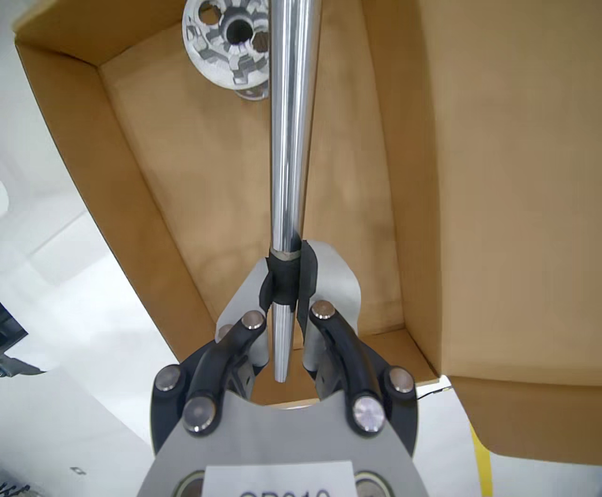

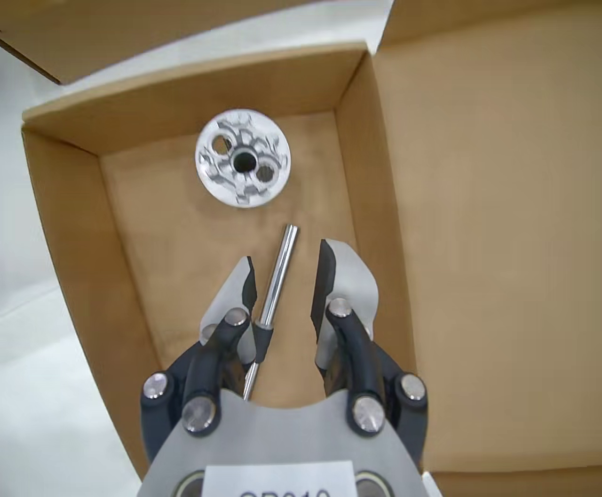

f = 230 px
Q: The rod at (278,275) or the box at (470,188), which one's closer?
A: The box.
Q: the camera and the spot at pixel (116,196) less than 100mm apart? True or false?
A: False.
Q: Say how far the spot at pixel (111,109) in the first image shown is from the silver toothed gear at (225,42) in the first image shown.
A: 126mm.
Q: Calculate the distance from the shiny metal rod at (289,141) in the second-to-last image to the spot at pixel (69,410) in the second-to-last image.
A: 548mm.
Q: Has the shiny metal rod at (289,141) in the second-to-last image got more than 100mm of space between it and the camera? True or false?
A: False.
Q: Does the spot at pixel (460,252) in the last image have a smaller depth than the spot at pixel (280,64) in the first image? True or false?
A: False.
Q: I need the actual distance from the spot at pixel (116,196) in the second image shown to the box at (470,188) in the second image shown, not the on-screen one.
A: 251mm.
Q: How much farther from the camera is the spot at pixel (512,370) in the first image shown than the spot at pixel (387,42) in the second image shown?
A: 32mm.
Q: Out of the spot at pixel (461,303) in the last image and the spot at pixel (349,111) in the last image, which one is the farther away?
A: The spot at pixel (349,111) in the last image.
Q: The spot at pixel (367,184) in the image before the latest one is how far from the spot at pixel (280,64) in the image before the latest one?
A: 137mm.
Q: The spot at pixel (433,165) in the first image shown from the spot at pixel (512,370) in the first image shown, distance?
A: 156mm.
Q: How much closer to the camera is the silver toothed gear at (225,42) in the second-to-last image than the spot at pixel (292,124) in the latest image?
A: 75mm.
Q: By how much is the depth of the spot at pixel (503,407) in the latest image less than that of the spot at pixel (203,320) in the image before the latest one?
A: 98mm.
